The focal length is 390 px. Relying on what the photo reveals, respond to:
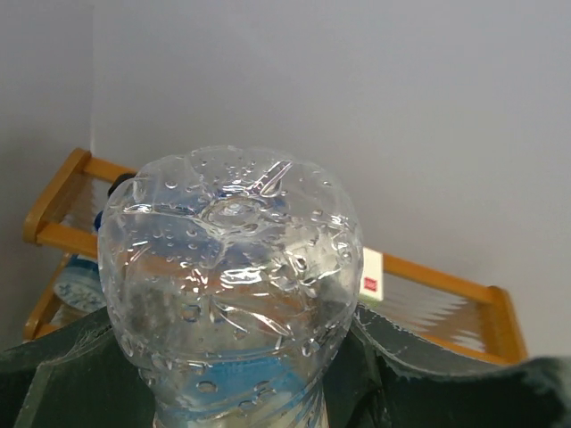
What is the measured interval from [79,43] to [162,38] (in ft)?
0.283

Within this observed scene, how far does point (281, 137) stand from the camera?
1.340 ft

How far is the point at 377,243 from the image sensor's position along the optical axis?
48.6 centimetres

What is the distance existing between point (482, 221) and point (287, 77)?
259 millimetres

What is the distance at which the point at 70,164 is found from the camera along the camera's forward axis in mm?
339

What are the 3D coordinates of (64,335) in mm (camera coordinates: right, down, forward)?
(-49, 27, 82)

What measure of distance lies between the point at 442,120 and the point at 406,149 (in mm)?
43

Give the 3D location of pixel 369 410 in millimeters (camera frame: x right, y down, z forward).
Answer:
(16, 38, 74)

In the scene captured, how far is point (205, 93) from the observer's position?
39.4cm

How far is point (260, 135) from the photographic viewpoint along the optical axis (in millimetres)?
412

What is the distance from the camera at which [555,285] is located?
18.56 inches

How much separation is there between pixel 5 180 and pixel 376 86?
0.369 meters

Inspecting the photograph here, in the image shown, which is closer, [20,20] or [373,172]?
[20,20]

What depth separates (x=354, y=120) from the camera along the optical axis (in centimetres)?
37.8

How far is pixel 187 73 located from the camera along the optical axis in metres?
0.385

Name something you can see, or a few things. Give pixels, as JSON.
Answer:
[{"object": "clear plastic bottle", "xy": [229, 267]}]

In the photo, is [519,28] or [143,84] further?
[143,84]

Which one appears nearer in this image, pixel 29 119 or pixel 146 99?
pixel 29 119
